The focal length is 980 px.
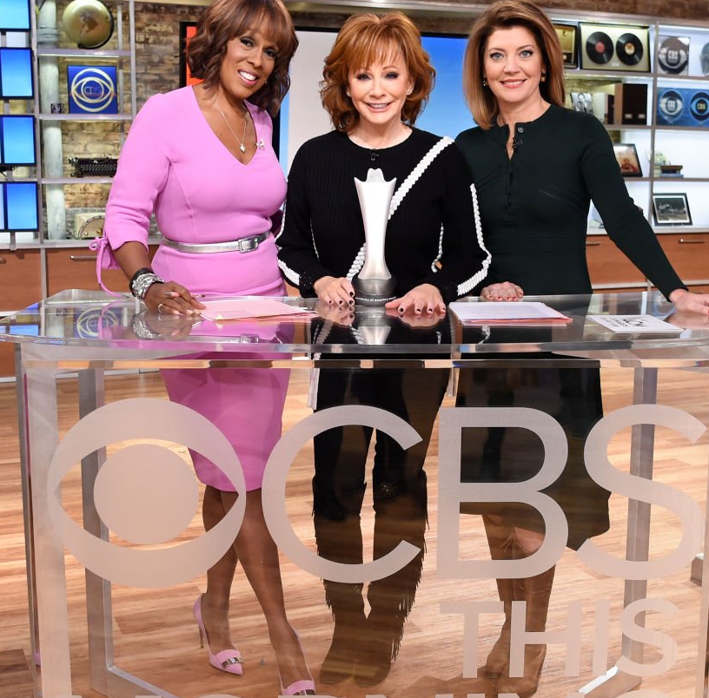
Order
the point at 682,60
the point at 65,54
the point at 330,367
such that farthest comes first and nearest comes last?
the point at 682,60 > the point at 65,54 > the point at 330,367

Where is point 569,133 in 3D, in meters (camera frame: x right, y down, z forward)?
(0.46, -0.46, 2.10)

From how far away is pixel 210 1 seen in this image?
6.08 metres

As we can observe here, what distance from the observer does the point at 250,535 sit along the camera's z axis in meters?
1.70

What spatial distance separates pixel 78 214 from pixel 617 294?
4308 millimetres

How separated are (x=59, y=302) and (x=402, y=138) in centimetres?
77

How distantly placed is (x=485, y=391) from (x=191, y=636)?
0.68 m

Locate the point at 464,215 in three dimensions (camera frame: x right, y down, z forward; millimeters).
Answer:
(230, -279, 2057)

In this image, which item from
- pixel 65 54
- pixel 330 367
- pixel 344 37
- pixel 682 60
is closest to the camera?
pixel 330 367

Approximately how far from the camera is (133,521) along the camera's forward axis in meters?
1.68

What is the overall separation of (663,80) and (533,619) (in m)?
6.03

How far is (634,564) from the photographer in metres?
1.72

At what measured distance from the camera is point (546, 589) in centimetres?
173

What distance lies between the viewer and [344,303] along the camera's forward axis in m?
1.90

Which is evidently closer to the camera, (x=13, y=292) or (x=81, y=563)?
(x=81, y=563)

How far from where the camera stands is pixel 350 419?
1685 mm

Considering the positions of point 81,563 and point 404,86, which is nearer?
point 81,563

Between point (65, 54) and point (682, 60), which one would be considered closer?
point (65, 54)

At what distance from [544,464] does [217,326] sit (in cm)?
62

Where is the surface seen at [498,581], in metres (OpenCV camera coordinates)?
(0.25, 0.41, 1.72)

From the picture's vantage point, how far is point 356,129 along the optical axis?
81.6 inches

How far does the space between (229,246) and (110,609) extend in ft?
2.74

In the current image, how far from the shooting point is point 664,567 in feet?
5.64
